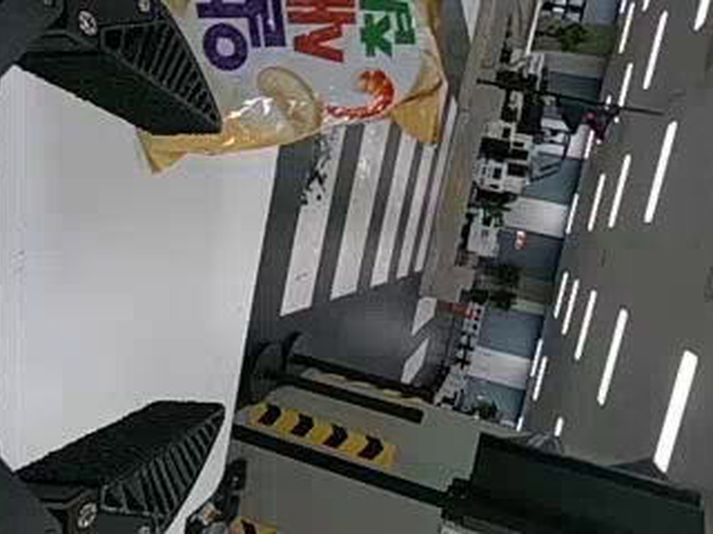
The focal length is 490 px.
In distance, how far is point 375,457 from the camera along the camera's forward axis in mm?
2390

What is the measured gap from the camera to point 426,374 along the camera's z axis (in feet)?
32.797

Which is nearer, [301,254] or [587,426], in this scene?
[301,254]

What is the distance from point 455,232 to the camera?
24.608 ft

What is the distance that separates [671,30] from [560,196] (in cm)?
751.1

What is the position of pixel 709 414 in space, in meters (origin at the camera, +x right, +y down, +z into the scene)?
(2.438, 1.027, 3.116)

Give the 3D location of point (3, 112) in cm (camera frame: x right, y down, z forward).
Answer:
(-26.3, -11.6, 38.4)

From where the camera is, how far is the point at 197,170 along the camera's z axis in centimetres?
59.8

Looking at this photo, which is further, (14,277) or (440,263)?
(440,263)

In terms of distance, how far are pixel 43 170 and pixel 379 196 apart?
141.30 inches

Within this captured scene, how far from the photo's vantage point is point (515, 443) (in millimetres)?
1606

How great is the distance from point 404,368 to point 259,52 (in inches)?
276.52

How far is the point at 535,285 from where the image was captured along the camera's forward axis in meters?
14.482

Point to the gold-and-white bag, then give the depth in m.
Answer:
(299,90), 0.333 m

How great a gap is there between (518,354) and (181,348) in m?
15.291

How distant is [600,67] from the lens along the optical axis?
13.381 metres

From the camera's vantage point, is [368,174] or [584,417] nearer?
[368,174]

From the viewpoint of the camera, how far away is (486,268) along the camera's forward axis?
583.29 inches
